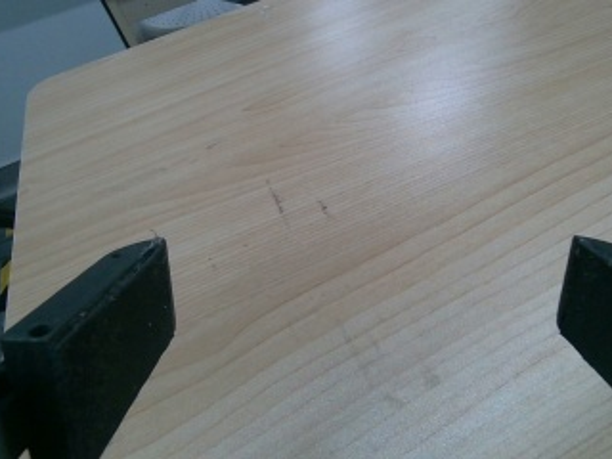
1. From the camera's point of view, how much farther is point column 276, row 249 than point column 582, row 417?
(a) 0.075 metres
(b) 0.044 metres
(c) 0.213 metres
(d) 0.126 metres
a
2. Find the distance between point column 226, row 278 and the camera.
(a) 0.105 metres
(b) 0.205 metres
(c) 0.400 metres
b
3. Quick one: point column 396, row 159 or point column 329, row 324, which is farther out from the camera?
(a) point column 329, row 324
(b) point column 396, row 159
b
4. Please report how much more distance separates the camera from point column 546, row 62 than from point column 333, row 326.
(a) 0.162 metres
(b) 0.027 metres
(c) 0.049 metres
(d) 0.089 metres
d
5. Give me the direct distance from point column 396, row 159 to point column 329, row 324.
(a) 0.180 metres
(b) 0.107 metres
b
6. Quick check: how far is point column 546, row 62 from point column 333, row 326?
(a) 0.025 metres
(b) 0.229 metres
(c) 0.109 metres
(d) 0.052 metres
b
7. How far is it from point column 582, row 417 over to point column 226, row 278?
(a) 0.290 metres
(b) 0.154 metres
b
